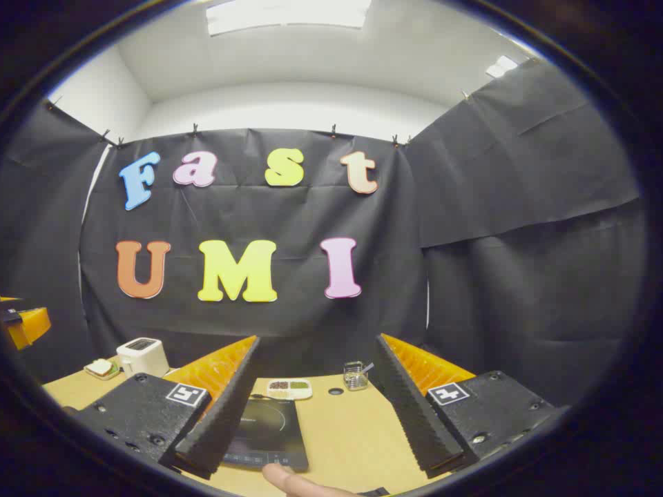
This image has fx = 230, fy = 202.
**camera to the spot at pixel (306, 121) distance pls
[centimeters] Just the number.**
128

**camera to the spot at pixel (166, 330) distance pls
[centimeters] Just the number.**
74

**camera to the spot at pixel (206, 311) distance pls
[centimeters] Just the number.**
85

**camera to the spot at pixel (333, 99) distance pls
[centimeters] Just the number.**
145

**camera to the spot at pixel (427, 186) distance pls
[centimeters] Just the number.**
107

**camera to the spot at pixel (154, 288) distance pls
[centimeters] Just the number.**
76

